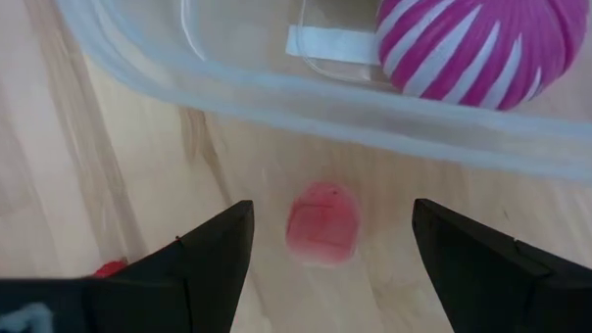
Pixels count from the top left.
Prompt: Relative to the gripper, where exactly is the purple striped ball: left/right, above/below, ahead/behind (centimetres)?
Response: 3.6 cm to the right; 5.6 cm up; 0.9 cm back

